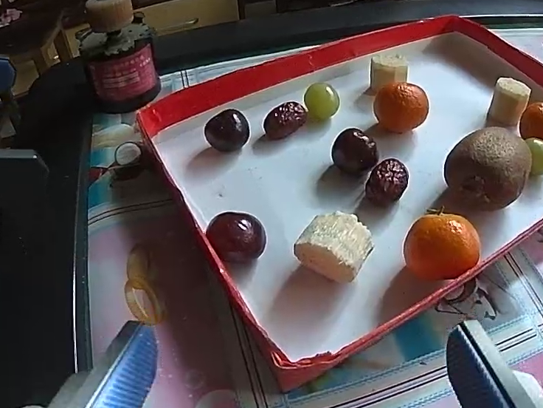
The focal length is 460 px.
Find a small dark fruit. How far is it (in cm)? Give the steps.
Position in the image: (355, 151)
Edge pixels: (338, 136), (370, 168)
Size in pixels = √((370 − 338)² + (168 − 136)²) = 45 px
Actual size ≈ 2.6 cm
Distance = focal length × actual size / size in pixels = 460 × 2.6 / 45 = 26.6 cm
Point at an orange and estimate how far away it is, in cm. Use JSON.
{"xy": [442, 247], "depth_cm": 19.9}
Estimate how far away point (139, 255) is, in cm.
23.5
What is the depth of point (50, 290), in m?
0.21
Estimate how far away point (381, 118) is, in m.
0.29
